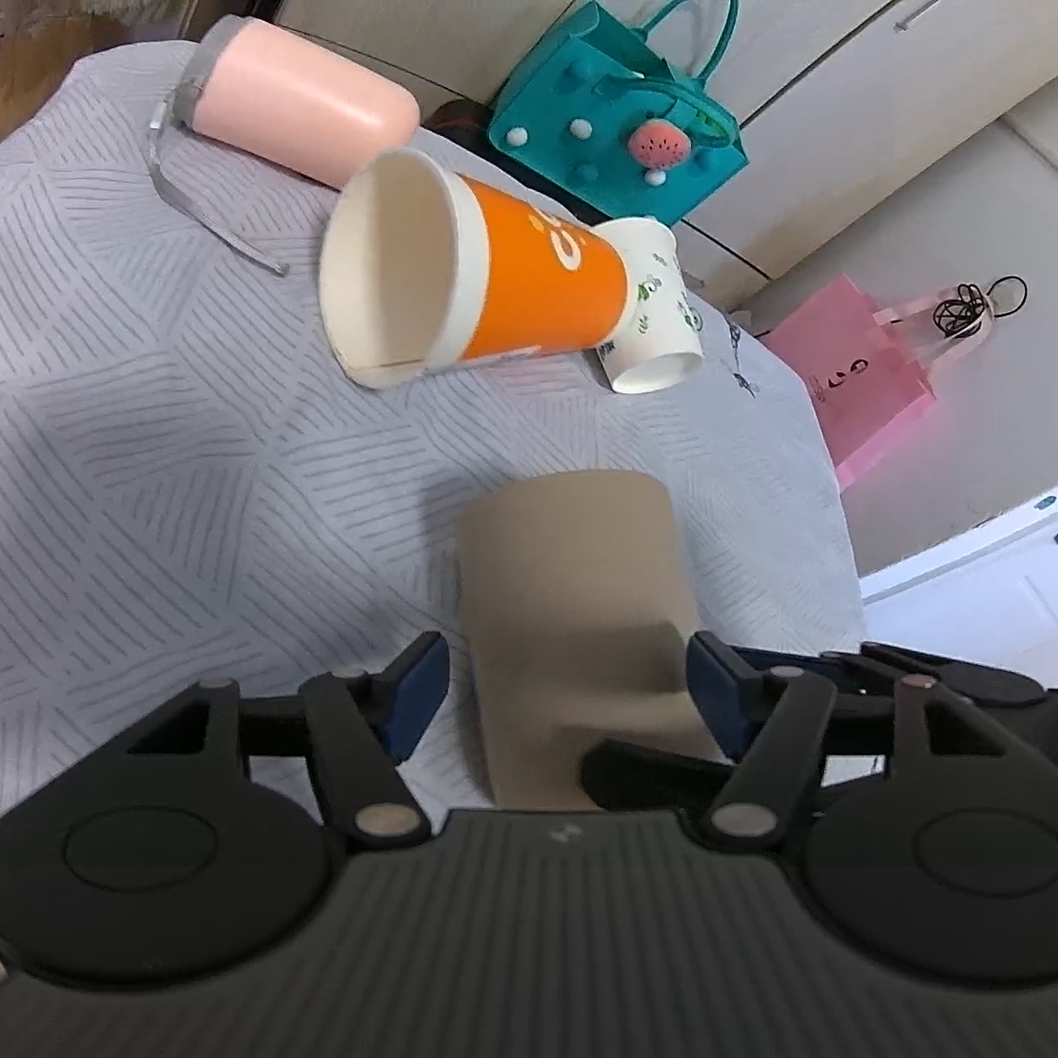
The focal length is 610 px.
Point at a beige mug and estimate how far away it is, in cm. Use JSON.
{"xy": [571, 603], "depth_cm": 16.0}
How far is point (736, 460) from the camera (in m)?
0.39
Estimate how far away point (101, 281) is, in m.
0.17
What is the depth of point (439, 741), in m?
0.19
